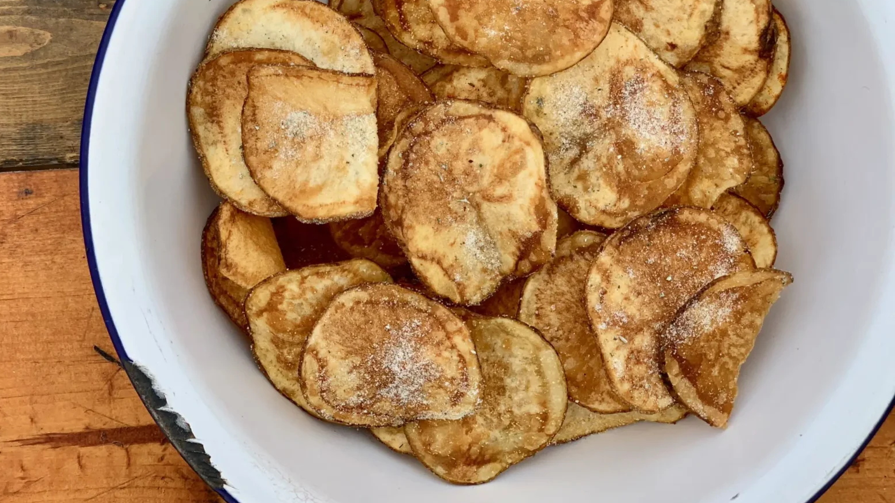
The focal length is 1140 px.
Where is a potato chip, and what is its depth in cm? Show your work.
Location: (614, 131)
Opposite edges: (614, 25), (616, 226)
Span in the image = sqrt((616 - 614)**2 + (226 - 25)**2) = 201 px
Actual span ~ 6.1 cm
Distance = focal length * actual span / span in the image = 1140 * 6.1 / 201 = 34.6 cm
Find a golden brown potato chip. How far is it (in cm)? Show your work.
Location: (653, 292)
Opposite edges: (611, 385), (696, 207)
Span in the image = sqrt((696 - 611)**2 + (385 - 207)**2) = 197 px
Actual span ~ 5.8 cm
Distance = focal length * actual span / span in the image = 1140 * 5.8 / 197 = 33.6 cm
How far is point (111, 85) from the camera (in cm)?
31.3
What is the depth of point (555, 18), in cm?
34.0
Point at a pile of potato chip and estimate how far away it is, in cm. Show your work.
Location: (498, 179)
Opposite edges: (215, 298), (786, 50)
Span in the image = sqrt((786 - 215)**2 + (298 - 50)**2) = 623 px
Actual span ~ 18.7 cm
Distance = focal length * actual span / span in the image = 1140 * 18.7 / 623 = 34.2 cm
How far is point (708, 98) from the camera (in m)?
0.349
